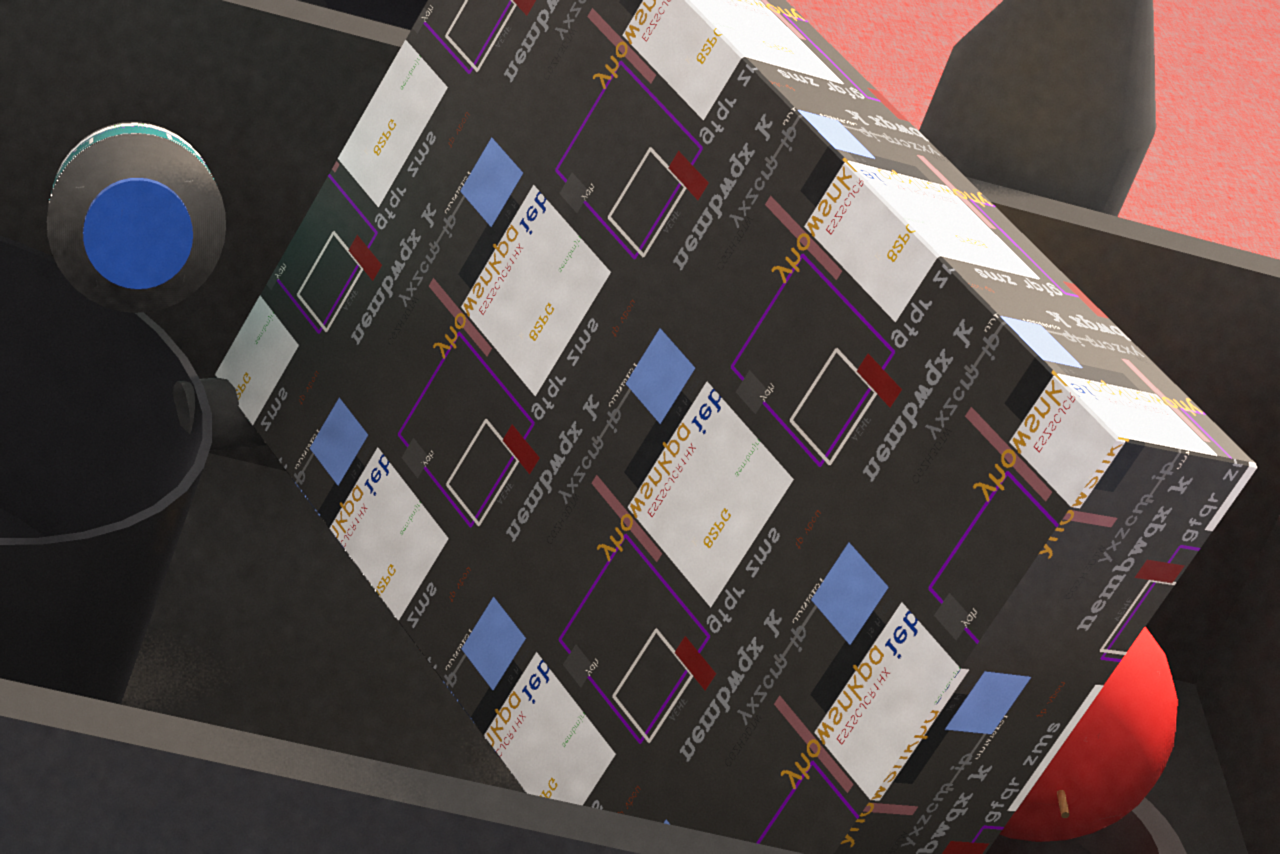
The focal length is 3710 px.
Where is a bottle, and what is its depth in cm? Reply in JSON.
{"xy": [135, 218], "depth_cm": 102.1}
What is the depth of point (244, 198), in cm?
121.3
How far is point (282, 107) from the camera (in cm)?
119.6
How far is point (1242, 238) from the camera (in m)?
3.872
